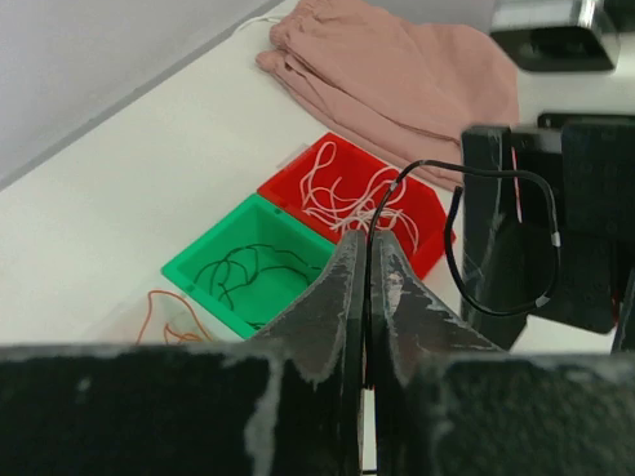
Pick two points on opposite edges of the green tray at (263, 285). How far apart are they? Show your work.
True size: about 11.7 cm
Edge pixels: (204, 307), (293, 218)
Size in the image = sqrt((293 - 204)^2 + (307 - 218)^2) = 126 px
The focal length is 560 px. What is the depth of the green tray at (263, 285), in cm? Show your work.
Distance from the camera = focal length * true size / size in the image = 560 * 11.7 / 126 = 52.0 cm
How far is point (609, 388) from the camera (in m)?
0.032
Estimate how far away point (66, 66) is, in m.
0.660
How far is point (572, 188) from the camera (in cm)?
22.6
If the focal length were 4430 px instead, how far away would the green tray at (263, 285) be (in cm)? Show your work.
Distance from the camera = focal length * true size / size in the image = 4430 * 11.7 / 126 = 411.4 cm
